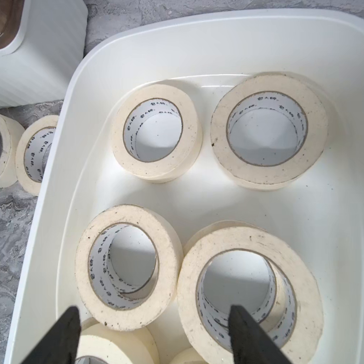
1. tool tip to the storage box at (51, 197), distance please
23.2 cm.
